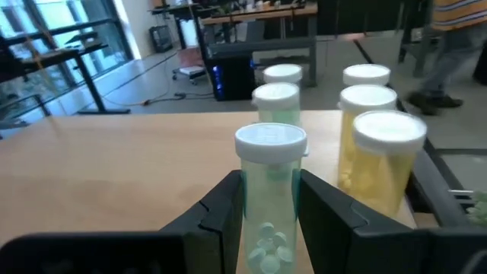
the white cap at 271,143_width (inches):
1.0
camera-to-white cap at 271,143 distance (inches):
3.4
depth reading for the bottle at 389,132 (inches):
3.7
